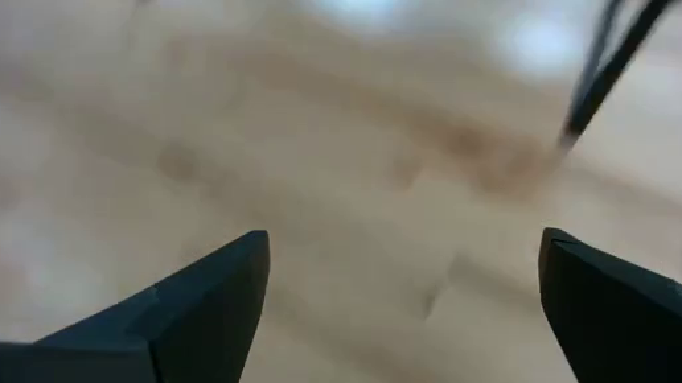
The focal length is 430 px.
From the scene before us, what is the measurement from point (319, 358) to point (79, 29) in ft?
1.234

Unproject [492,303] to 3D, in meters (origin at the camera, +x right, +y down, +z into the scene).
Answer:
(0.092, 0.068, 0.256)

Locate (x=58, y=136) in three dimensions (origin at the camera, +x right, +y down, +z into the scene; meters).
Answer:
(-0.222, -0.043, 0.350)

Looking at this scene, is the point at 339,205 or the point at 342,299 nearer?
the point at 342,299

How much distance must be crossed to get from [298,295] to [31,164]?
9.28 inches

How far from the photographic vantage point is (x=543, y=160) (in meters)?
0.299

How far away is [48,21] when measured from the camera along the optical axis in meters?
0.422

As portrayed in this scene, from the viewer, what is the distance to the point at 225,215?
0.301 meters

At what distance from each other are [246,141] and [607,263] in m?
0.280

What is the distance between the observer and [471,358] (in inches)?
9.55

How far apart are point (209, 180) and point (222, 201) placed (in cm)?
2.2

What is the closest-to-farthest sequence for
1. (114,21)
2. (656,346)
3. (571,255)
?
(656,346) < (571,255) < (114,21)

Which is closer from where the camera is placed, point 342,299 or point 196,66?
point 342,299

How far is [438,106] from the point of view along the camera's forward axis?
1.084 feet

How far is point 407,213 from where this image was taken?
29.0cm

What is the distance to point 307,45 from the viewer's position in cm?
37.4

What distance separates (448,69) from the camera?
0.347 m

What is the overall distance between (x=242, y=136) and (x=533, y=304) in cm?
23.5

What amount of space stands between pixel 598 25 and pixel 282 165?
29.8 cm

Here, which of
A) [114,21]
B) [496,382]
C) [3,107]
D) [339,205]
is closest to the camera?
[496,382]

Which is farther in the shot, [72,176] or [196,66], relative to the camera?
[196,66]

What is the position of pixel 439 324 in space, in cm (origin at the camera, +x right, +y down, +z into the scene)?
(5.9, 7.9, 25.3)

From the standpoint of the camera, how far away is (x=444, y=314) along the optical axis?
0.255m
